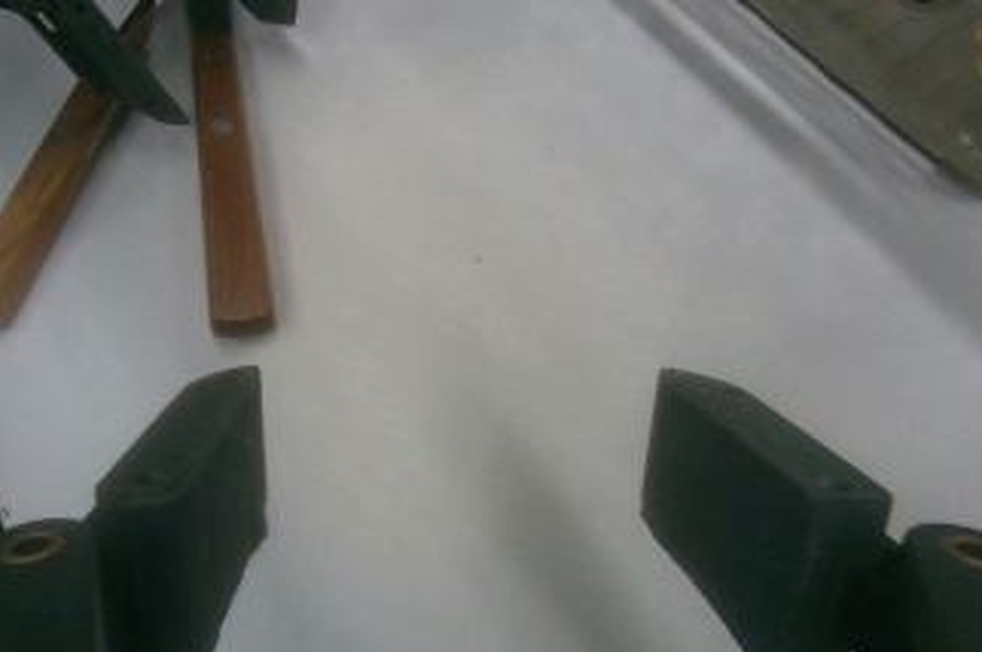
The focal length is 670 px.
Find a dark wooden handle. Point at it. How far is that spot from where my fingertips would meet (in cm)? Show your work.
Where the fingertips would meet: pixel (447, 404), depth: about 11.2 cm
Dark wooden handle: pixel (242, 309), depth: about 16.8 cm
Forward = object depth - fingertip depth = 16.8 - 11.2 = 5.6 cm
Right of the fingertips: about -4.8 cm
Down from the fingertips: about -2.1 cm
Total distance = sqrt(forward^2 + right^2 + down^2) = sqrt(5.6^2 + (-4.8)^2 + (-2.1)^2) = 7.7 cm
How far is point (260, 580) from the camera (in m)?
0.157
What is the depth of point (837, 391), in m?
0.147
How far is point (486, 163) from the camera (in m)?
0.181
